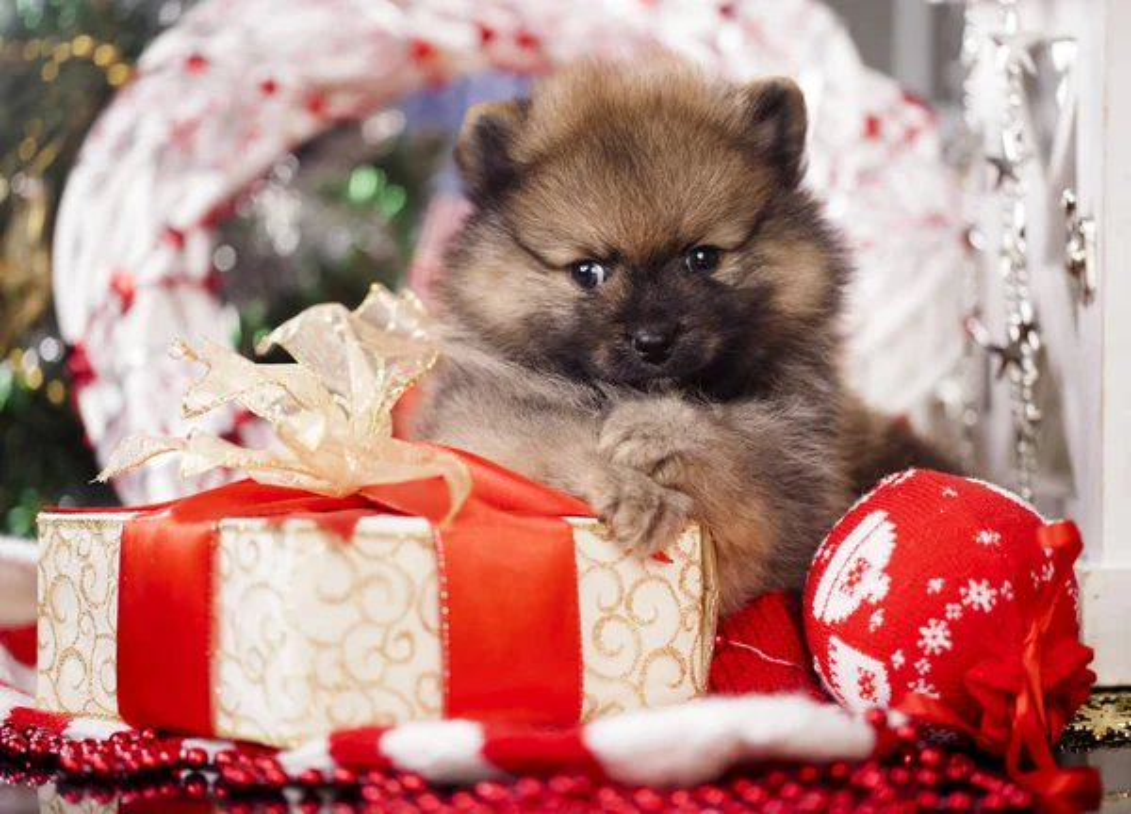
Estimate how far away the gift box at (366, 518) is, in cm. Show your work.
Opposite edges: (38, 586), (704, 535)
Actual size ~ 19.2 cm
Size in pixels = sqrt((704 - 38)**2 + (586 - 535)**2) = 668 px
Focal length ~ 2790 px
Depth = focal length * actual size / size in pixels = 2790 * 19.2 / 668 = 80.2 cm
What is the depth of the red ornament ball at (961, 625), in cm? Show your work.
Opposite edges: (802, 613), (1078, 613)
Actual size ~ 8.2 cm
Size in pixels = 1078 - 802 = 276 px
Depth = focal length * actual size / size in pixels = 2790 * 8.2 / 276 = 82.9 cm
